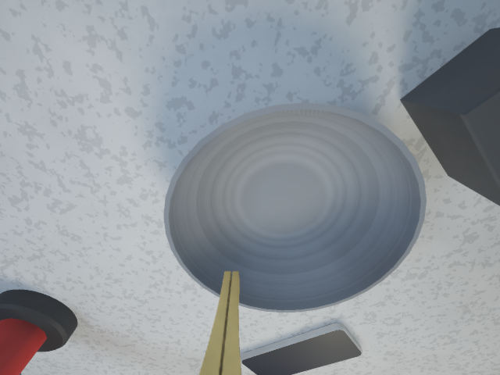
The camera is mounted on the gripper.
- How far must you still advance to be level with the bowl seen at 295,206, in millimetres?
- Looks like 78 millimetres.
- How far is the phone seen at 303,351 displaced sideways from the gripper fingers, in millimetres?
- Approximately 73 millimetres to the right.
- What two moves in the plane perpendicular to the gripper's axis would put the TCP in line with the point at 415,177, in millimetres?
- Correction is 97 millimetres to the right and 38 millimetres up.
- is the gripper right of the bowl seen at 295,206
True or false?
- false
